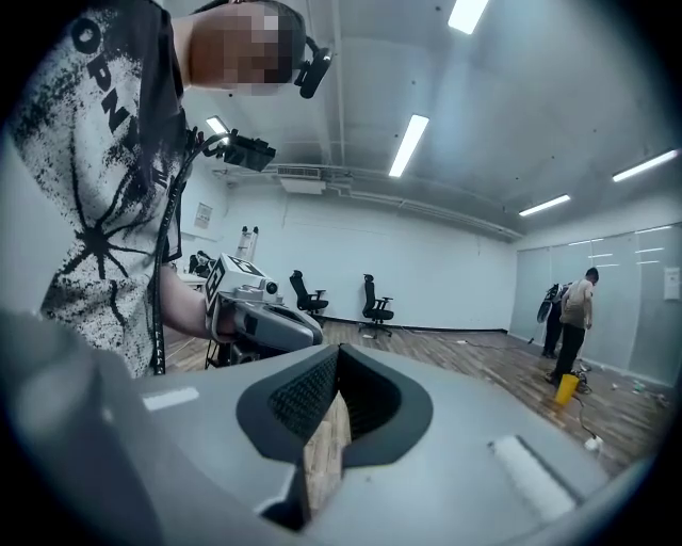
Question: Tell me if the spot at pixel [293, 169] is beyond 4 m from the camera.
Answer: No.

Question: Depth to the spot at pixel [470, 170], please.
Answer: It's roughly 2.82 m from the lens.

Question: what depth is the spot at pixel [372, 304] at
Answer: Somewhere near 3.24 m.

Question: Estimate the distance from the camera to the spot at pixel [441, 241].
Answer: Somewhere near 3.72 m.

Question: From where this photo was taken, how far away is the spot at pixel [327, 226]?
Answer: 3.86 m or so.

